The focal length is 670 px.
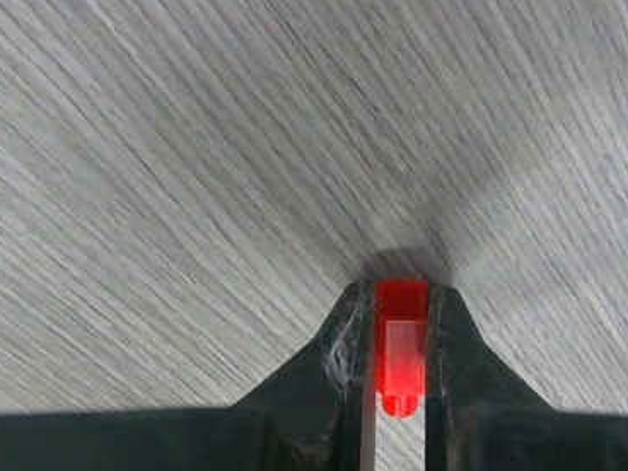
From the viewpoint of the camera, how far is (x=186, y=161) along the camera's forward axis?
0.136m

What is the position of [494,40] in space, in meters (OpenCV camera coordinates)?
(0.032, -0.035, 0.116)

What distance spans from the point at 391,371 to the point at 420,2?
0.073 m

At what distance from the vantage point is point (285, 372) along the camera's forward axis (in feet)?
0.314

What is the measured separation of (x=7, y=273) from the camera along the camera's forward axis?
6.14 inches

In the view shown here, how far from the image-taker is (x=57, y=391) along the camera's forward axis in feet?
0.581

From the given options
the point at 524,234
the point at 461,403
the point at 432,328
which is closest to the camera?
the point at 461,403

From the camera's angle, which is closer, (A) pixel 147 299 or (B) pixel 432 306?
(B) pixel 432 306

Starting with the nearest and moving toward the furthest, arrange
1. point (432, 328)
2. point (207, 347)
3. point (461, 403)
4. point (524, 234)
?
point (461, 403) → point (432, 328) → point (524, 234) → point (207, 347)

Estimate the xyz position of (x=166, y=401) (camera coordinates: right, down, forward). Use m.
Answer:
(-0.037, 0.042, 0.177)

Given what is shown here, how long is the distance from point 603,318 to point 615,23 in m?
0.071

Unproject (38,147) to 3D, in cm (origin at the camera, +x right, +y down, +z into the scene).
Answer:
(-5.3, -1.7, 13.7)

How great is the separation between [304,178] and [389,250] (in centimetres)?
2.5

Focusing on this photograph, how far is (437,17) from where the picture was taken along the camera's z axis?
0.115 m

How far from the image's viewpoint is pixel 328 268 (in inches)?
5.84

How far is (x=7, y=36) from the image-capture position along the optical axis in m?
0.125

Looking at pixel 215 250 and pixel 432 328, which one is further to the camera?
pixel 215 250

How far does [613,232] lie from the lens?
137 millimetres

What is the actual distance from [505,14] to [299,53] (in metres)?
0.037

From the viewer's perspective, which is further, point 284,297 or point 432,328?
point 284,297

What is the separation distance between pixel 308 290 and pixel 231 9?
6.4 cm

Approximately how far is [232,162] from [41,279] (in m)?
0.054

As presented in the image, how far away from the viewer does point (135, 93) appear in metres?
0.128
